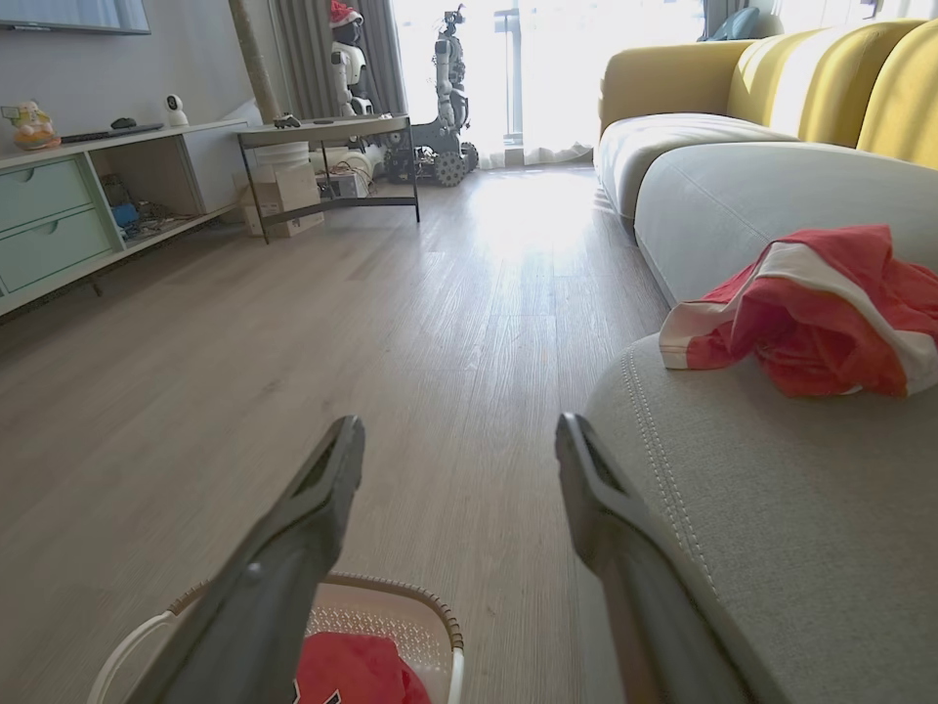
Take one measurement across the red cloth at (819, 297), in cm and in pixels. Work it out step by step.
Physical size ≈ 10.5 cm
Endpoints: (819, 230), (819, 394)
Size in the image = 394 - 230 = 164 px
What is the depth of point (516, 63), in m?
3.349
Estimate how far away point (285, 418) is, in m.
1.012
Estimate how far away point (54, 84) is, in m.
1.746
